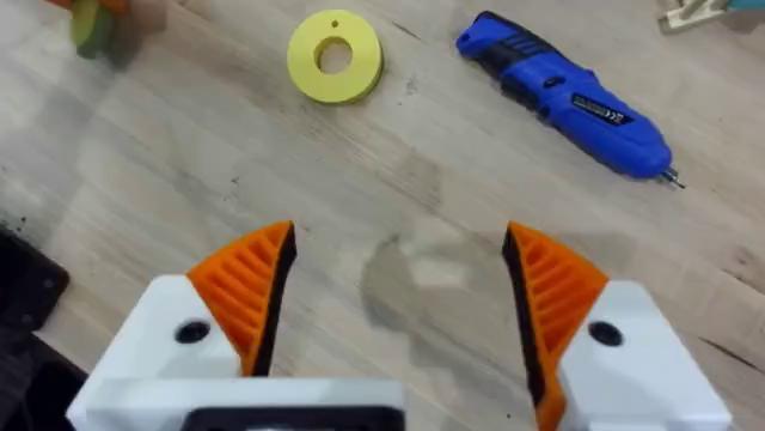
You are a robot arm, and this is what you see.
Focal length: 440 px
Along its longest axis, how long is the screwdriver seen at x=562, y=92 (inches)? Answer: It's 8.8 inches long.
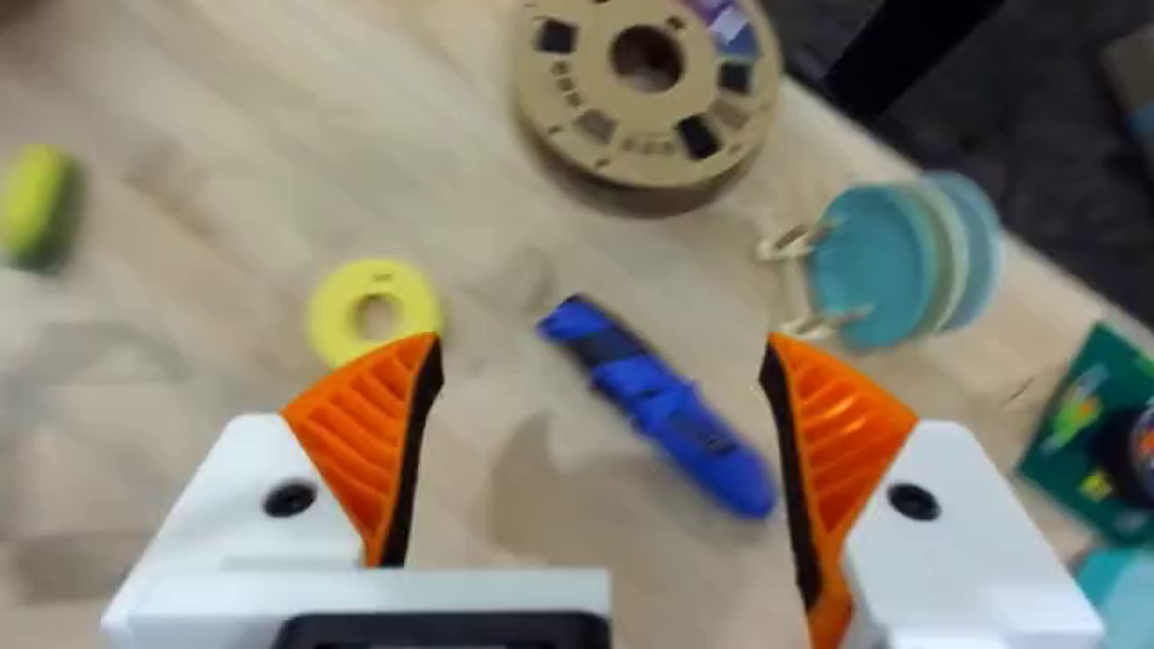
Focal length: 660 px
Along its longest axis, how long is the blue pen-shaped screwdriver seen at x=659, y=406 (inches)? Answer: It's 8.0 inches long.
